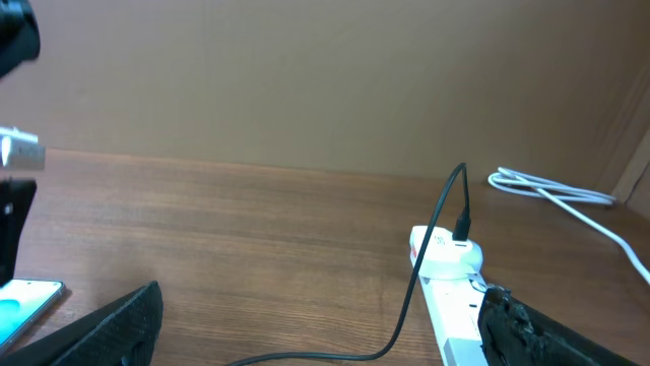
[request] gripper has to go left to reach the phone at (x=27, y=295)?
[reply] Yes
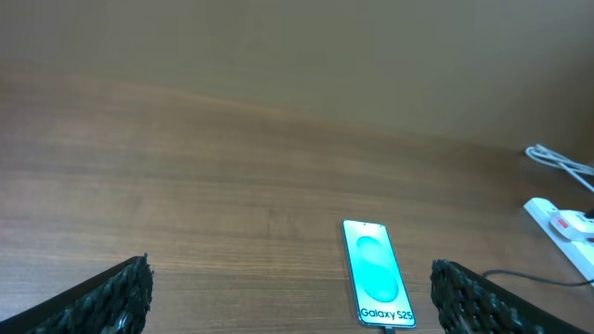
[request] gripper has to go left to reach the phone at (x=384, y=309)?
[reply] No
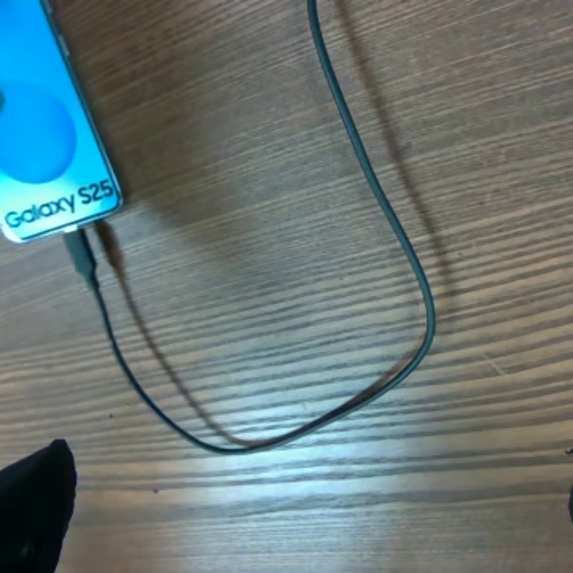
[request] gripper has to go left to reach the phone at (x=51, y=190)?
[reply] Yes
